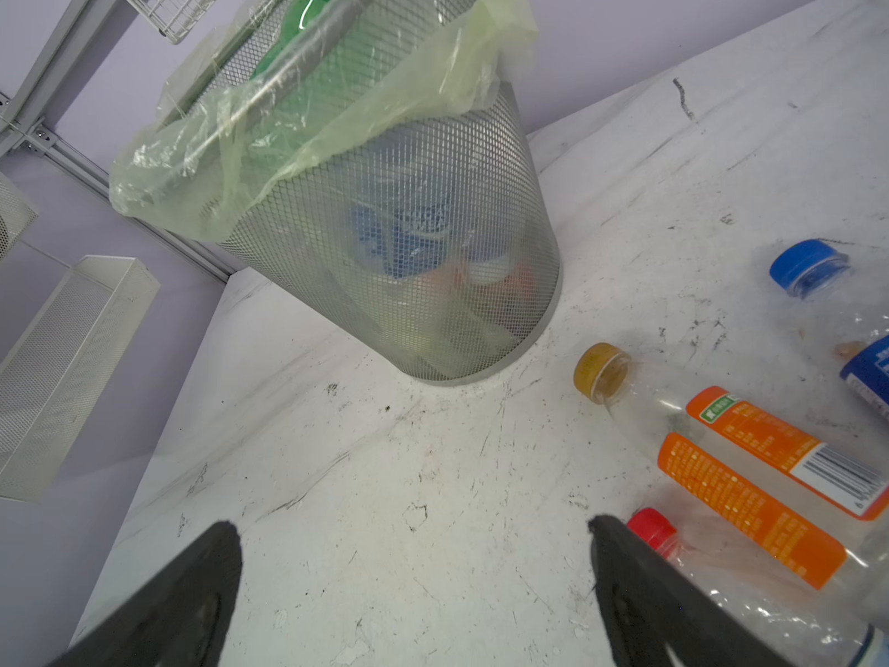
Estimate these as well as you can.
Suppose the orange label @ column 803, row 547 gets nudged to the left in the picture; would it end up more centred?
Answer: yes
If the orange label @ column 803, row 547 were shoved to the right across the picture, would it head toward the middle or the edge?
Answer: the edge
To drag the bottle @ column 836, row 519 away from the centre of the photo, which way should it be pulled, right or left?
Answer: right
